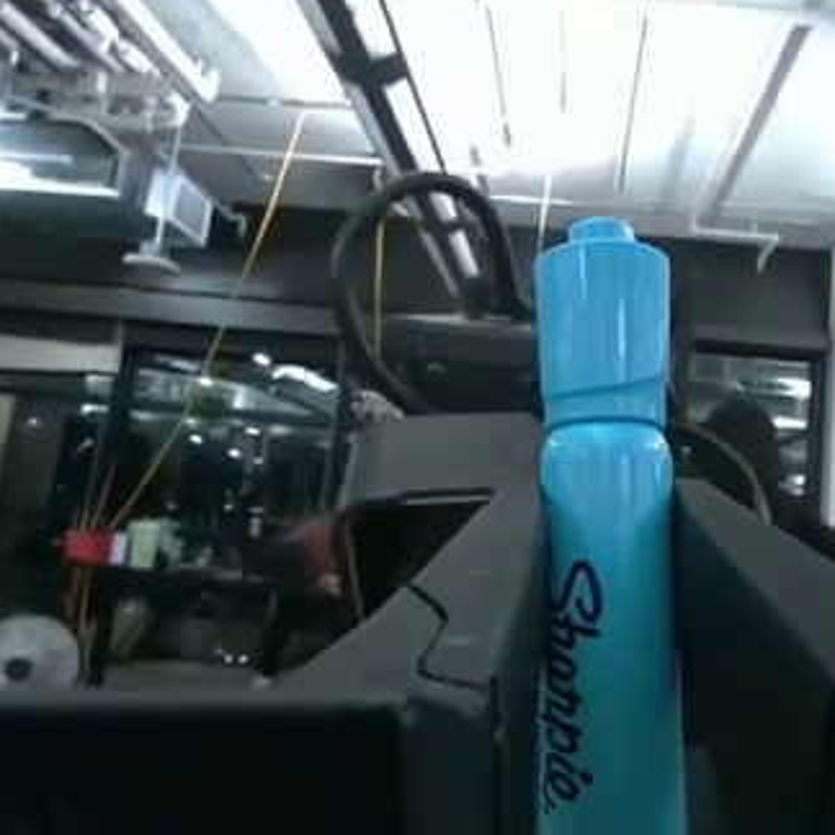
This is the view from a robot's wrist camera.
Input: How far apart are the fingertips and the light-blue marker at x=599, y=550 (m)?
Output: roughly 0.012 metres
